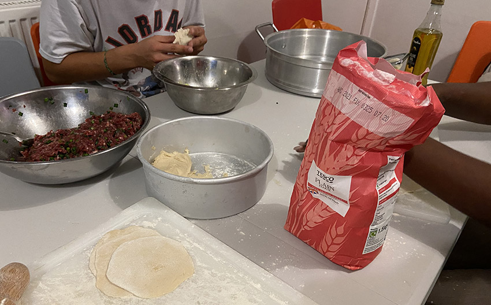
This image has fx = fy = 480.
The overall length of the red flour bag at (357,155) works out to 21.6 cm.
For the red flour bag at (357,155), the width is 10.2 cm.
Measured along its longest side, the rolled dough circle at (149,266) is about 9.6 cm.
